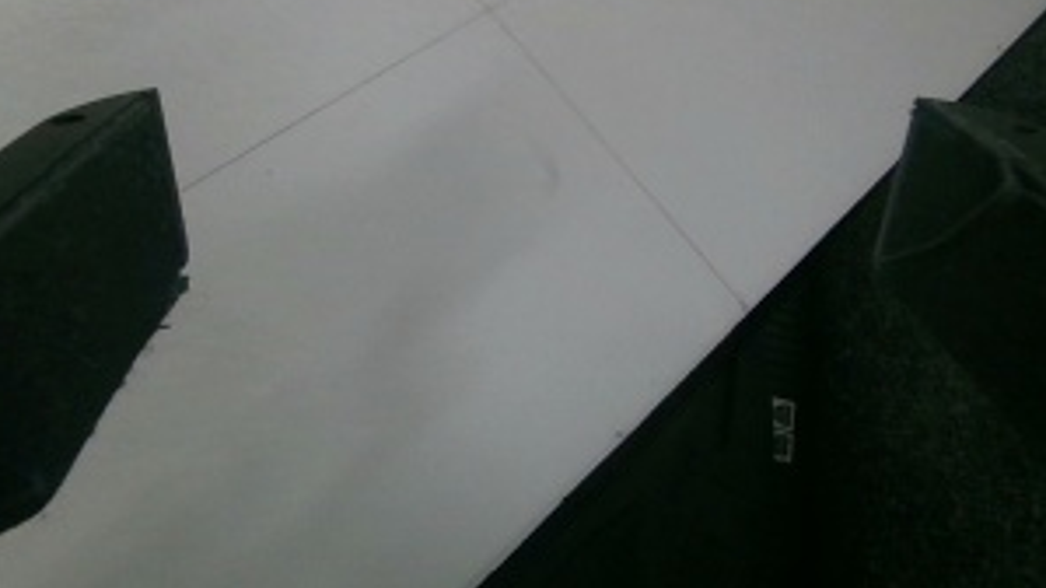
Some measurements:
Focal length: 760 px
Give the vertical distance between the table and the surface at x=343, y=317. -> 0.0 centimeters
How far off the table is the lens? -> 16.7 centimeters
